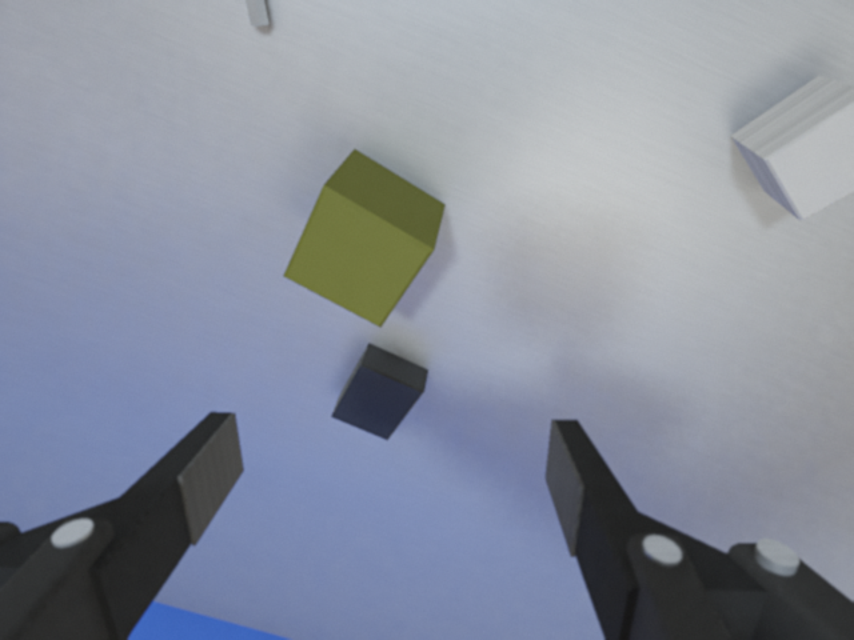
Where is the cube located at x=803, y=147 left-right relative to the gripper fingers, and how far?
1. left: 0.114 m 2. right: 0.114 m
2

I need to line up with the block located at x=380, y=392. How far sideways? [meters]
left: 0.019 m

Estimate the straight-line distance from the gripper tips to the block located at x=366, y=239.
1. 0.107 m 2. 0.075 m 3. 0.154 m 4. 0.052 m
2

